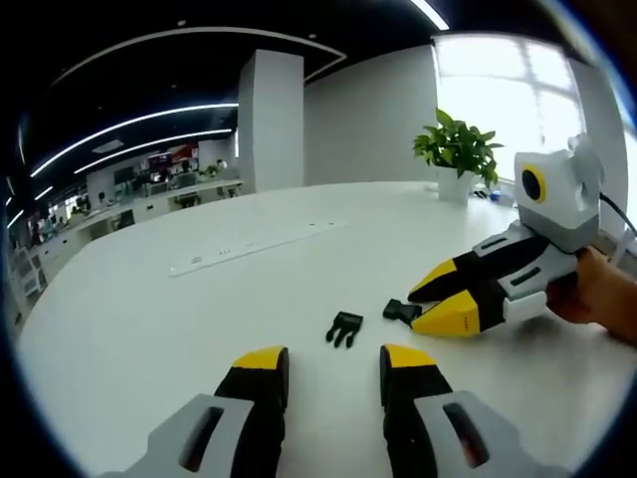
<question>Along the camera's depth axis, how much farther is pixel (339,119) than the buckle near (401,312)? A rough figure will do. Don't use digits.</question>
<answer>Two hundred forty-one centimetres</answer>
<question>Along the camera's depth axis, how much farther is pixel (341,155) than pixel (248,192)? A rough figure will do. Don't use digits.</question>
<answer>Forty-one centimetres</answer>
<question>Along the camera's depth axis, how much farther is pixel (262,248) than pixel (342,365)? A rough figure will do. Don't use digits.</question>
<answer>Seventeen centimetres</answer>
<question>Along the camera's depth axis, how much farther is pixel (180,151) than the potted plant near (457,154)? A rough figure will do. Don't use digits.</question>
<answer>Three hundred forty-nine centimetres</answer>
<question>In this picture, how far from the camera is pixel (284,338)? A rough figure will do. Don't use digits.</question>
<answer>Fourteen centimetres</answer>
